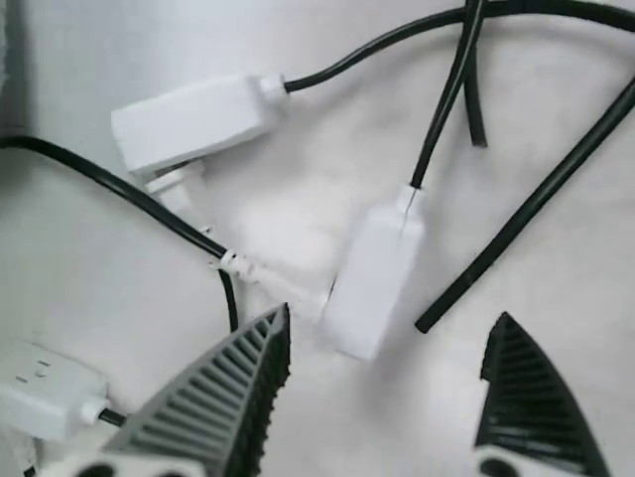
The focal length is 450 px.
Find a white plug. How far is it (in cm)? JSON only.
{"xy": [267, 275], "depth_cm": 15.0}
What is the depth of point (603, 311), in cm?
13.5
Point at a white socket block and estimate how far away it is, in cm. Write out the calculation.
Location: (371, 277)
Edges: (341, 352), (410, 187)
Size in pixels = √((410 − 341)² + (352 − 187)²) = 179 px
Physical size ≈ 5.7 cm
Distance = focal length × physical size / size in pixels = 450 × 5.7 / 179 = 14.3 cm
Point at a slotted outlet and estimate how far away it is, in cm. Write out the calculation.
Location: (45, 383)
Edges: (55, 352), (55, 440)
Size in pixels = 440 − 352 = 88 px
Physical size ≈ 3.7 cm
Distance = focal length × physical size / size in pixels = 450 × 3.7 / 88 = 18.9 cm
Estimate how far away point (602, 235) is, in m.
0.13
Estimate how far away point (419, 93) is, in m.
0.13
